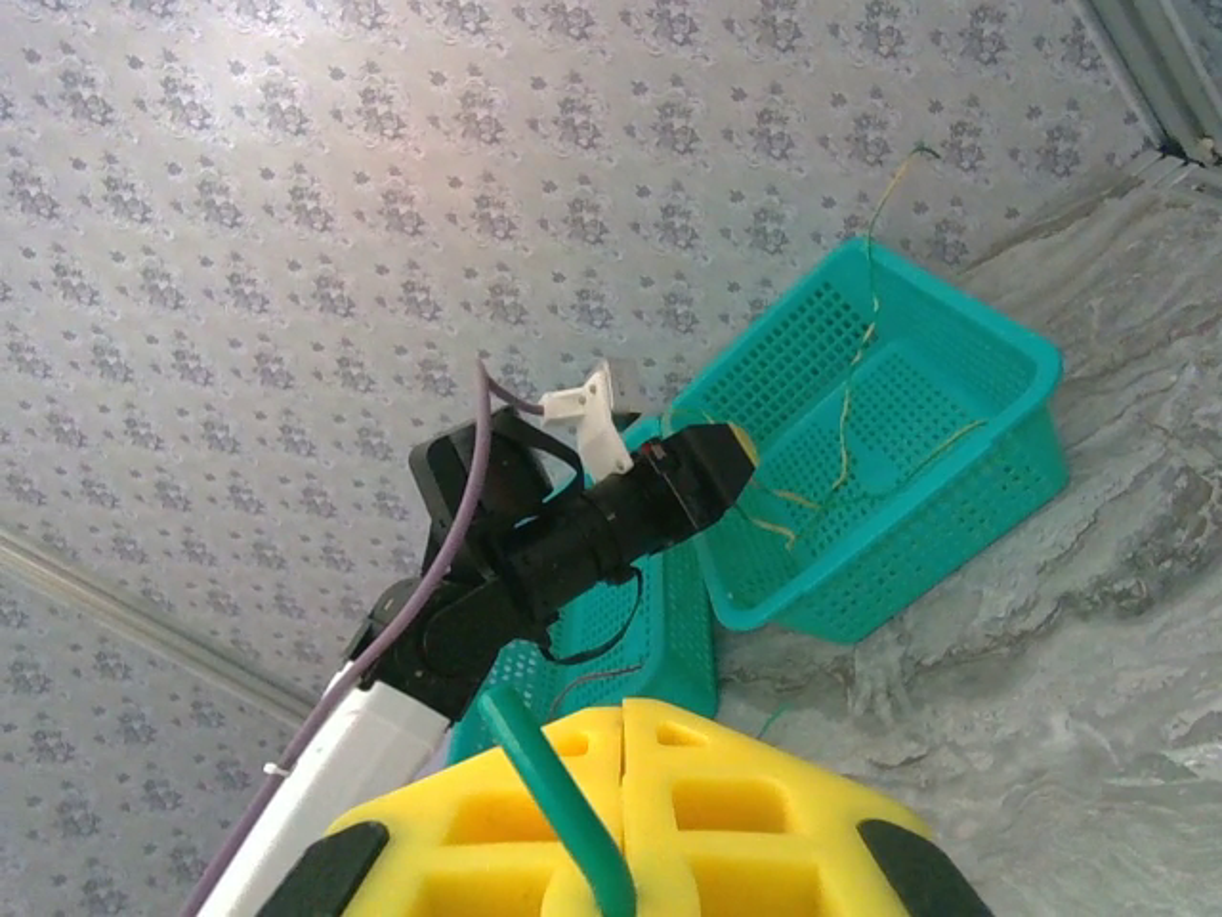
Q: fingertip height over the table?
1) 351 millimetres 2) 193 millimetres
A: 1
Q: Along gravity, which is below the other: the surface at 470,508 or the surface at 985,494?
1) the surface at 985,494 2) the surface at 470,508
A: 1
